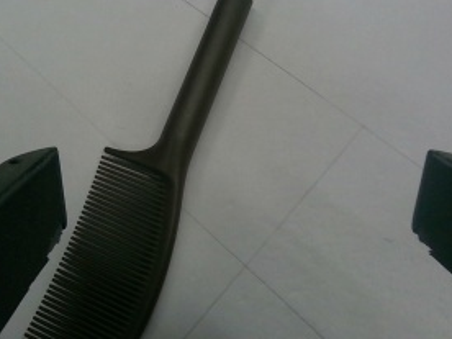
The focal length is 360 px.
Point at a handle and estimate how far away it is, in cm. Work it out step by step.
Location: (177, 143)
Opposite edges: (191, 68), (220, 80)
Span in the image = √((220 - 191)² + (80 - 68)²) = 31 px
Actual span ≈ 1.6 cm
Depth = focal length × actual span / span in the image = 360 × 1.6 / 31 = 18.6 cm
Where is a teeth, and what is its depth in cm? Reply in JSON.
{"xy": [95, 298], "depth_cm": 16.8}
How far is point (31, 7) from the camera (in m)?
0.227
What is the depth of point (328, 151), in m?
0.181
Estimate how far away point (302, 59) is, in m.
0.198
